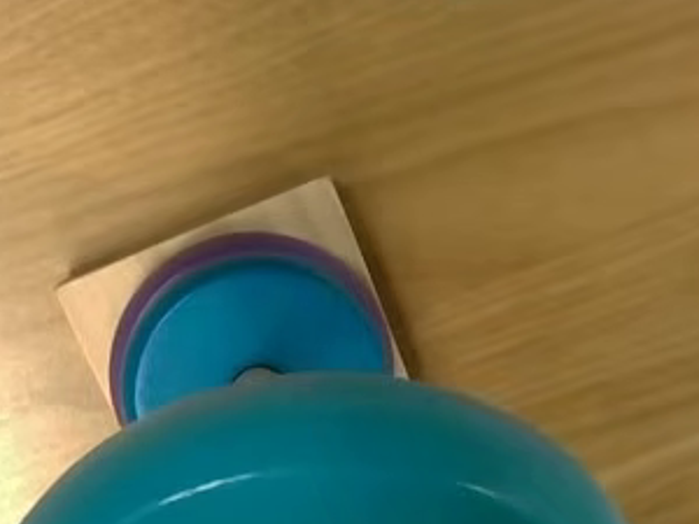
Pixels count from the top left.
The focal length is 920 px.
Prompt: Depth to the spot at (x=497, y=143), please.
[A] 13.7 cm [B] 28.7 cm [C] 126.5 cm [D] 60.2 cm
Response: B

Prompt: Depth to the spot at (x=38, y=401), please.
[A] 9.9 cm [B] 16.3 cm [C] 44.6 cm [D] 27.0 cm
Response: D

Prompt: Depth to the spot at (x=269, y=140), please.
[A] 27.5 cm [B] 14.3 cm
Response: A

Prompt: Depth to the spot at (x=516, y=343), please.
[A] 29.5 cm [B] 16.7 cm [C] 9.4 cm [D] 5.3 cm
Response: A

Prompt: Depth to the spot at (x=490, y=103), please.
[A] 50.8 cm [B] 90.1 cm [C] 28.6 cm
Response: C

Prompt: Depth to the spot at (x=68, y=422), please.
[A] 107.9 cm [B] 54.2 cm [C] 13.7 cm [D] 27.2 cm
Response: D

